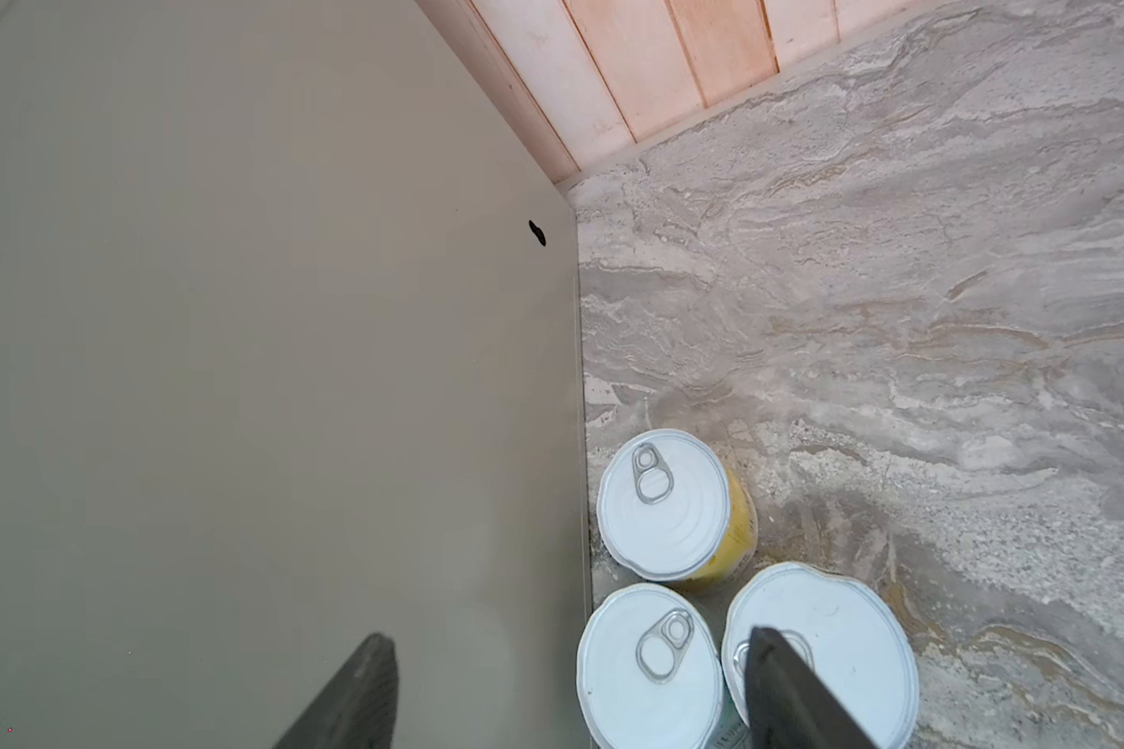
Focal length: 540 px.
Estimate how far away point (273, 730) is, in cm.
16.1
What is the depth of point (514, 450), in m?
0.32
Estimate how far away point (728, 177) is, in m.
0.43
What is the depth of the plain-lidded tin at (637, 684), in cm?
26.8
